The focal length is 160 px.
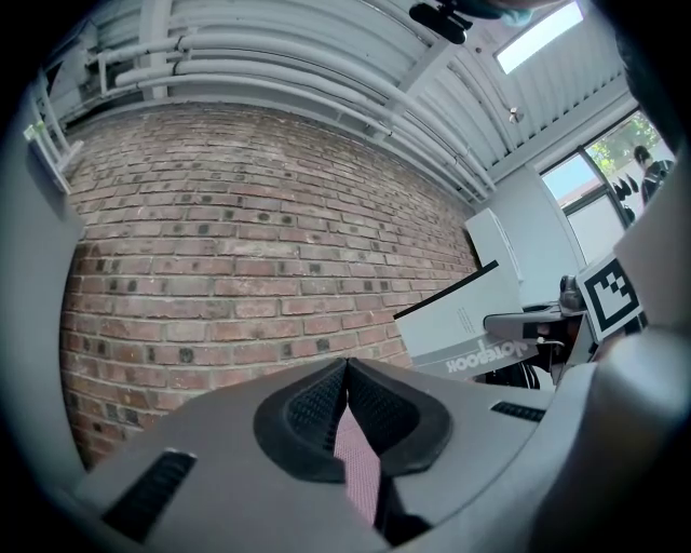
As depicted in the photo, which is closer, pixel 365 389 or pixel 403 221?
pixel 365 389

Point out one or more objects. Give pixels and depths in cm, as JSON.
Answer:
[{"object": "notebook", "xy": [476, 323], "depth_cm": 19.0}]

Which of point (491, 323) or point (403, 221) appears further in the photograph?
point (403, 221)

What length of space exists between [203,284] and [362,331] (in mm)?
492

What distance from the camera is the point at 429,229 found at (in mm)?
982

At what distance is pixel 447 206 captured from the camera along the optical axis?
4.469 ft

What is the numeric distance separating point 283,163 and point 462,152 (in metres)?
1.694

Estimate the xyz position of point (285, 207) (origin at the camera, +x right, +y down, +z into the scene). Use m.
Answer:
(-0.212, -0.252, 0.541)

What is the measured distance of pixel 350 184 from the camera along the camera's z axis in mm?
757

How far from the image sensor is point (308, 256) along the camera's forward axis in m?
0.522

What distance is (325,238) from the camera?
0.578 meters

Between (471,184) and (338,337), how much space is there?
2304 mm

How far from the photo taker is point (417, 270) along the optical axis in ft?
2.524

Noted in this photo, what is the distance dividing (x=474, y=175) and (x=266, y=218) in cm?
233.8

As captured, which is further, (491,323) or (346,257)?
(346,257)

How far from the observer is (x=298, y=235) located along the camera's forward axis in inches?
20.84

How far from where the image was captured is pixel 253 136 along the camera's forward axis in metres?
0.584

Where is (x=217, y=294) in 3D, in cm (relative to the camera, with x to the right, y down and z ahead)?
(-33.3, 4.4, 36.3)
